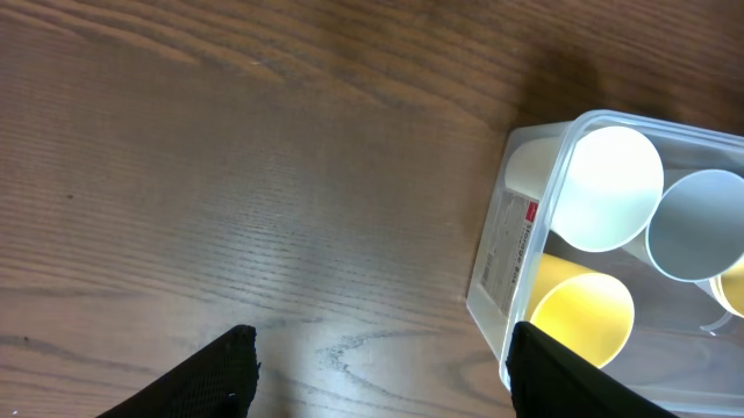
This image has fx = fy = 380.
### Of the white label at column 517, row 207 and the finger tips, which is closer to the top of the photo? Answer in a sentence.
The white label at column 517, row 207 is nearer the top of the photo than the finger tips.

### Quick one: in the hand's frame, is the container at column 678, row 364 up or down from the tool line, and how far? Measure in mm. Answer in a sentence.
In the tool frame, the vertical correction needed to align with the container at column 678, row 364 is 238 mm down.

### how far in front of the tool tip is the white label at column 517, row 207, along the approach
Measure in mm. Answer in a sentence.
Along the tool axis, the white label sits beyond the tool tip by 162 mm.

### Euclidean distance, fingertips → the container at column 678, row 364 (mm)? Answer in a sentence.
Measured at the fingertips, my distance to the container is 442 mm.

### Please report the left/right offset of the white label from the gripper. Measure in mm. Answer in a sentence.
Lining my fingers up with the white label takes a sideways move of 98 mm right.

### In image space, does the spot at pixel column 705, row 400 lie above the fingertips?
No.

